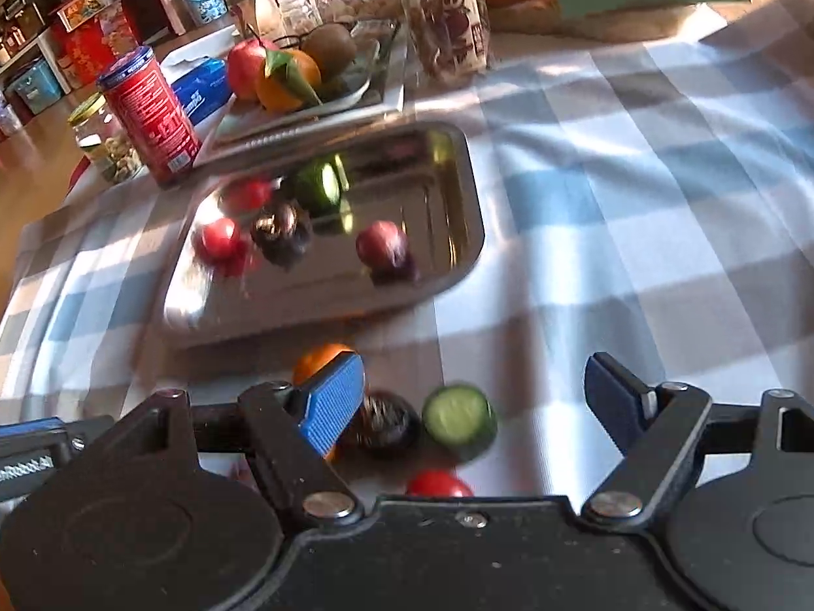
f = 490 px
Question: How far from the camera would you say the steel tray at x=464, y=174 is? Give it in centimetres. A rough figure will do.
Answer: 34 centimetres.

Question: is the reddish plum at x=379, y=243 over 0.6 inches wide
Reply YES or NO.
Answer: YES.

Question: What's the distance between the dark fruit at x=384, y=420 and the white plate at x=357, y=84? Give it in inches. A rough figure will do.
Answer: 14 inches.

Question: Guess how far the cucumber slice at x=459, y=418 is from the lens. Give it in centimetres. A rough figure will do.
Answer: 23 centimetres.

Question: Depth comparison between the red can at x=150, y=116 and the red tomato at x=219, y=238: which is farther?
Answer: The red can.

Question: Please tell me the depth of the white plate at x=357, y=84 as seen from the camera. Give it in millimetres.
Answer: 476 millimetres.

